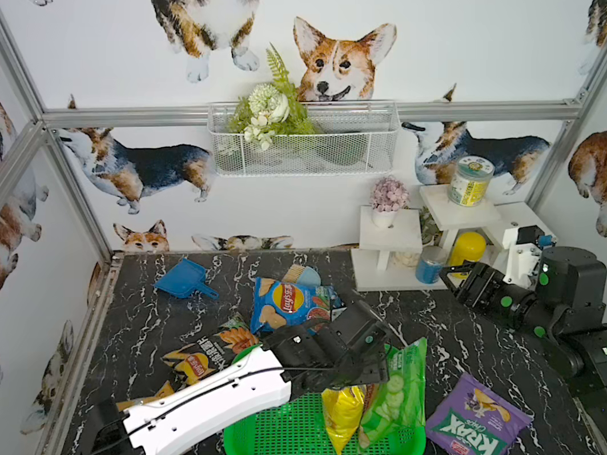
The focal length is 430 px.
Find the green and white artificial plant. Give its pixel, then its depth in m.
(272, 109), 0.792 m
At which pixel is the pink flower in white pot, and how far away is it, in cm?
(388, 194), 99.8 cm
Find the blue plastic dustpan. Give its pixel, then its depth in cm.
(187, 278), 119.7 cm
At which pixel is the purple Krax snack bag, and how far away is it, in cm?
(477, 425), 87.2 cm
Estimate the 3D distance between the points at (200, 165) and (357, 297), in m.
0.527
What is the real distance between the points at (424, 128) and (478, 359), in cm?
56.1
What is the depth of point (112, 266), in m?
1.242
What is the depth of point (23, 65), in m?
0.863
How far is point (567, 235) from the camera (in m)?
1.050
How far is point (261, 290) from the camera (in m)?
1.063
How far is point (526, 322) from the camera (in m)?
0.559
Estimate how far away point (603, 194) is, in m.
0.930
